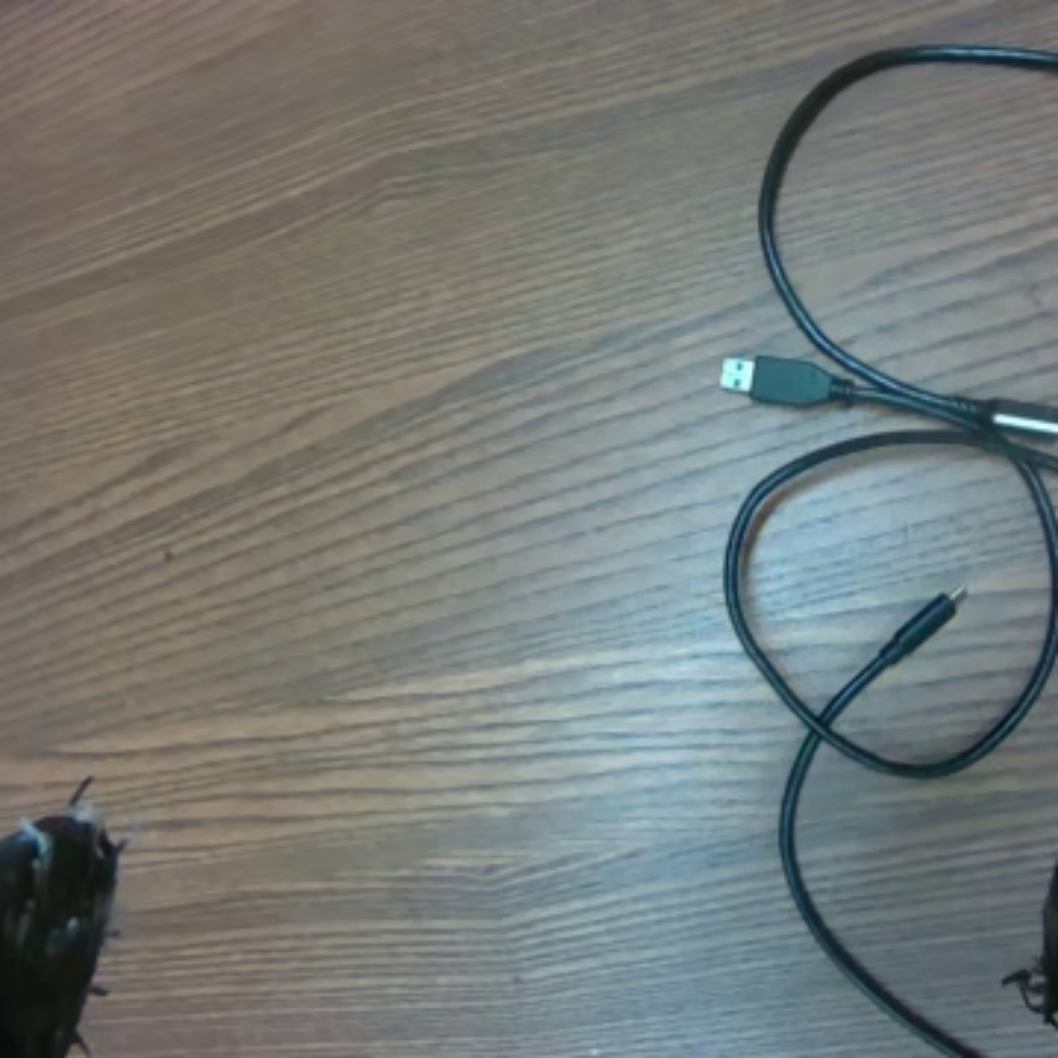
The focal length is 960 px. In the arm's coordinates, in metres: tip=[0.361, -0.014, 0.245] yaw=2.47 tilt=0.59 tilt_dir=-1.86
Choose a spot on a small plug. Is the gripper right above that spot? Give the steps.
Small plug: pixel (933, 612)
Spot straight below the gripper: (761, 703)
Gap right in the picture ≈ 0.059 m
Gap up in the picture ≈ 0.032 m
Picture right, in the arm's axes = (cos(yaw), sin(yaw)) = (cos(2.47), sin(2.47)) = (-0.783, 0.622)
Picture up, in the arm's axes = (-sin(yaw), cos(yaw)) = (-0.622, -0.783)
Move = gap right × picture right + gap up × picture up = 0.059 × (-0.783, 0.622) + 0.032 × (-0.622, -0.783) = (-0.066, 0.012) m
Target = tip + move = (0.361, -0.014) + (-0.066, 0.012) = (0.295, -0.002) m
Length of the move = √((-0.066)² + 0.012²) = 0.067 m
Lined up (within 0.02 m)? 0.067 ≥ 0.02, so no
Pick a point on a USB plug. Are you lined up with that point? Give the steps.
USB plug: pixel (759, 374)
Spot straight below the gripper: (761, 703)
Gap right in the picture ≈ 0.001 m
Gap up in the picture ≈ 0.117 m
Picture right, in the arm's axes = (cos(yaw), sin(yaw)) = (cos(2.47), sin(2.47)) = (-0.783, 0.622)
Picture up, in the arm's axes = (-sin(yaw), cos(yaw)) = (-0.622, -0.783)
Move = gap right × picture right + gap up × picture up = 0.001 × (-0.783, 0.622) + 0.117 × (-0.622, -0.783) = (-0.074, -0.091) m
Target = tip + move = (0.361, -0.014) + (-0.074, -0.091) = (0.287, -0.105) m
Length of the move = √((-0.074)² + (-0.091)²) = 0.117 m
Lined up (within 0.02 m)? 0.117 ≥ 0.02, so no
